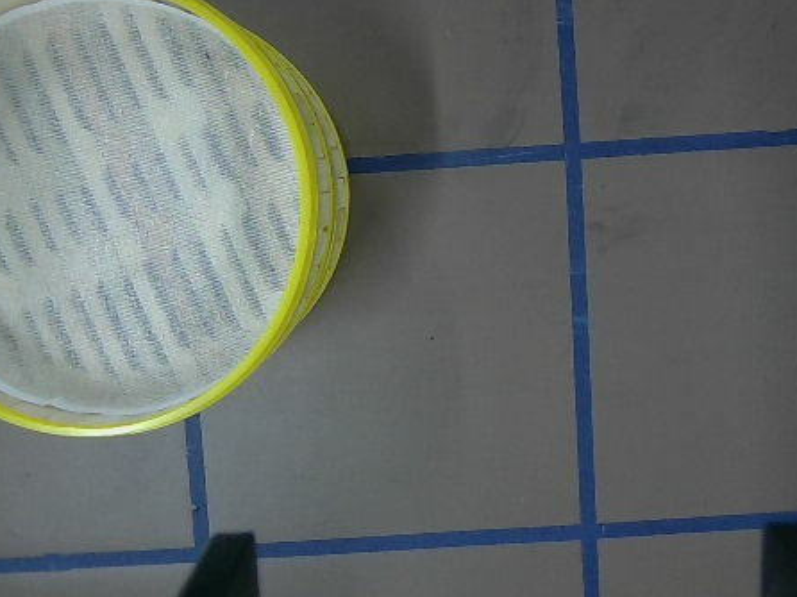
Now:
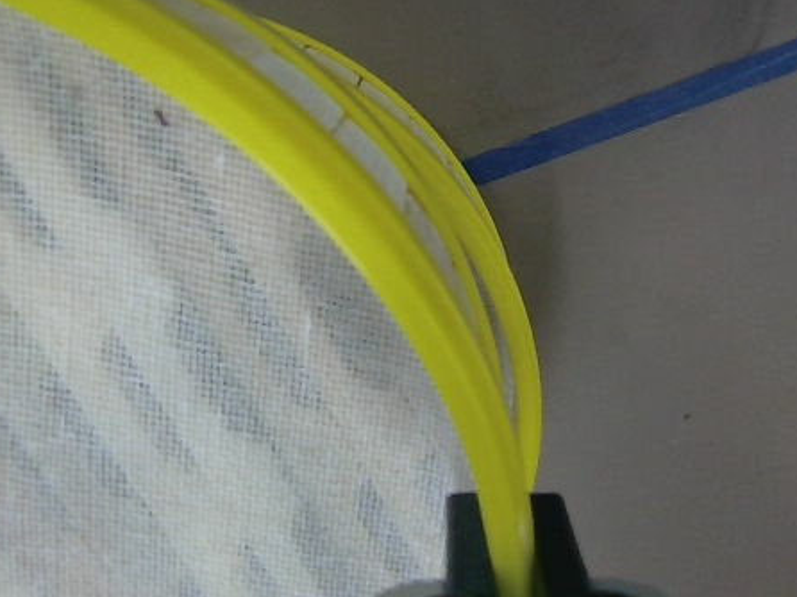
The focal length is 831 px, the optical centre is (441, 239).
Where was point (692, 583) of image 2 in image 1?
[413, 445]
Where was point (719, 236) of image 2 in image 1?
[471, 238]
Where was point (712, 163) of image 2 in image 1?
[475, 197]
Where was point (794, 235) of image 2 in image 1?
[511, 249]
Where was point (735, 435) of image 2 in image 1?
[457, 357]
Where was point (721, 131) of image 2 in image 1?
[483, 182]
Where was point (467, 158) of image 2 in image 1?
[350, 157]
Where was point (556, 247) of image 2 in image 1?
[384, 218]
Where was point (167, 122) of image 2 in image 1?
[209, 59]
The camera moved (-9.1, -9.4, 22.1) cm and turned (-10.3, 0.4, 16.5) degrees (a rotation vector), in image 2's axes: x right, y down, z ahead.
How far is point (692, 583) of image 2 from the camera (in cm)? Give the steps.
Match in image 1: (413, 445)
Lens distortion: small
Corrected for the turn = (413, 445) rotated by (10.3, -0.4, -16.5) degrees = (445, 294)
Parallax in y = 294 − 583 = -289 px
Pixels from centre = 294 − 239 = 55 px
Depth = (focal length × move down − pixels from centre × move ahead) ÷ parallax = (831 × (-9.4) − 55 × 22.1) ÷ (-289) = (-7811.4 − 1215.5) ÷ (-289) = -9026.9 ÷ (-289) = 31.2 cm
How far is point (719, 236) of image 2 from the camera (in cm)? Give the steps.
Match in image 1: (471, 238)
Lens distortion: small
Corrected for the turn = (471, 238) rotated by (10.3, -0.4, -16.5) degrees = (443, 81)
Parallax in x = 443 − 719 = -276 px
Pixels from centre = 443 − 441 = 2 px
Depth = (focal length × move right − pixels from centre × move ahead) ÷ parallax = (831 × (-9.1) − 2 × 22.1) ÷ (-276) = (-7562.1 − 44.2) ÷ (-276) = -7606.3 ÷ (-276) = 27.6 cm
